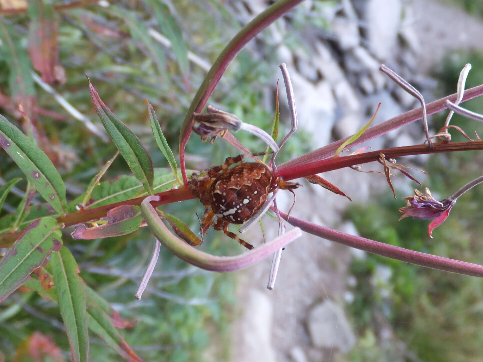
Operator: How far back from the lens is the brown spider?
Robot: 7.9 cm
Operator: In this picture, how far from the camera is the leaf with spots at (125,142)?
Robot: 8.5 cm
Operator: Please compute the straight-line distance between the thin twig at (411,92) and the leaf with spots at (125,142).
Robot: 5.3 cm
Operator: Could you tell me how far apart the brown spider at (234,192) and pixel (65,301) really are?
Robot: 4.0 cm
Operator: Could you tell me how far apart pixel (249,200) and pixel (245,171) really are?
Robot: 0.5 cm
Operator: Depth to the thin twig at (411,92), please.
Robot: 7.7 cm
Operator: How far is pixel (249,200) from me, looking through this camera?
Robot: 7.8 cm
